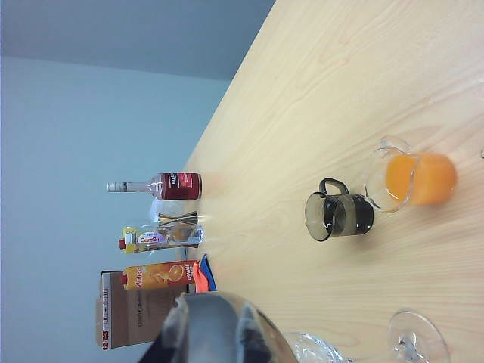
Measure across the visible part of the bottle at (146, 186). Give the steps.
Actual size ≈ 28.9 cm
Opposite edges: (107, 186), (201, 186)
Size in pixels = 201 - 107 = 94 px
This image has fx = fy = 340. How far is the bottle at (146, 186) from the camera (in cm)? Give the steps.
Distance from the camera = focal length · actual size / size in pixels = 340 · 28.9 / 94 = 104.5 cm
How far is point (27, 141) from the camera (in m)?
2.177
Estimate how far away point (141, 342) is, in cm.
120.9
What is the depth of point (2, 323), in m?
1.820
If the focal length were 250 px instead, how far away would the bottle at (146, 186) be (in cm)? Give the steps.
Distance from the camera = focal length · actual size / size in pixels = 250 · 28.9 / 94 = 76.9 cm
